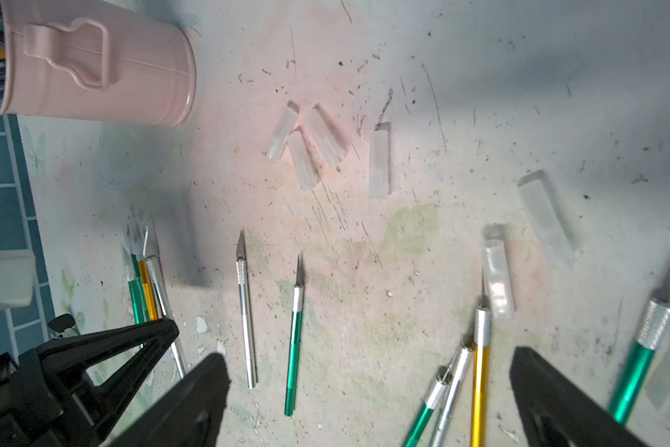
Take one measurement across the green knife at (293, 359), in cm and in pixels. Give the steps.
Real size ≈ 13.3 cm
Edges: (289, 416), (301, 261)
Apparent size = √((301 − 289)² + (416 − 261)²) = 155 px
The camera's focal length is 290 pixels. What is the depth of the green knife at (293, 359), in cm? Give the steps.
Distance = focal length × real size ÷ apparent size = 290 × 13.3 ÷ 155 = 24.9 cm
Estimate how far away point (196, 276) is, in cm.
31.3
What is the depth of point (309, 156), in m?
0.224
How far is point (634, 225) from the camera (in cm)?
13.7
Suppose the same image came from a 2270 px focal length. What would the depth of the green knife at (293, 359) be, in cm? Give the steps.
Distance = focal length × real size ÷ apparent size = 2270 × 13.3 ÷ 155 = 194.8 cm
